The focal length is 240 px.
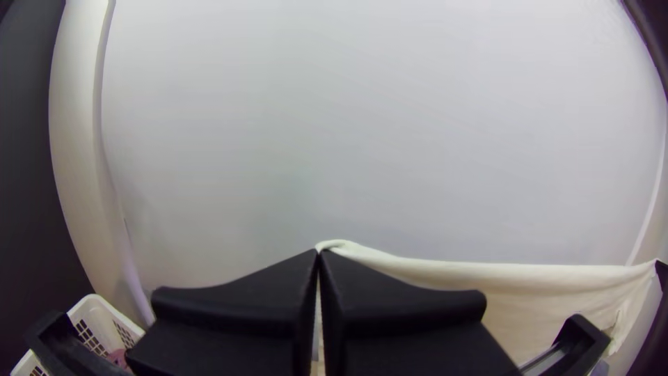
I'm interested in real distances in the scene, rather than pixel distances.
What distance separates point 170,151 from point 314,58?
319 millimetres

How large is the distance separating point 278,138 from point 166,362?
13.61 inches

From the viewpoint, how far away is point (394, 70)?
0.942ft

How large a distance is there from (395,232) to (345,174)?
0.126 metres

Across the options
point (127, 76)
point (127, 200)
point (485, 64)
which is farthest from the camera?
point (127, 200)

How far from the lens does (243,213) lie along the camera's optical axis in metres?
0.414

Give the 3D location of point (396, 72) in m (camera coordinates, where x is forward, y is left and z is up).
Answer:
(0.287, -0.108, 0.165)

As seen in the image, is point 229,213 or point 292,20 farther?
point 229,213

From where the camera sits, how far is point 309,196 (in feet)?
1.238

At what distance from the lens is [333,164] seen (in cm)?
35.2

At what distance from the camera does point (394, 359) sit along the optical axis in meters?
0.034

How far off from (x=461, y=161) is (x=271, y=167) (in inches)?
11.61

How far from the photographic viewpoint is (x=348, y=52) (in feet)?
0.952

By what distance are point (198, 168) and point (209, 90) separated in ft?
0.471

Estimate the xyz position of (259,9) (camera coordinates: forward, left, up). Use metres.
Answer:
(0.283, 0.090, 0.283)

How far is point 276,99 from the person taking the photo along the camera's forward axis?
0.333 meters

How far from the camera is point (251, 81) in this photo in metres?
0.329

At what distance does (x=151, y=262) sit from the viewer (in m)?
0.542

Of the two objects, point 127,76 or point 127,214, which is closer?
point 127,76

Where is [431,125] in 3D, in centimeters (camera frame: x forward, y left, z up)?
(30.3, -16.1, 9.4)

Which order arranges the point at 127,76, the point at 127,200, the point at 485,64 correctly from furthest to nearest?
1. the point at 127,200
2. the point at 127,76
3. the point at 485,64

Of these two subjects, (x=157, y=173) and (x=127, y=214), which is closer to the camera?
(x=157, y=173)

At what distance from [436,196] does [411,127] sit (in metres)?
0.112
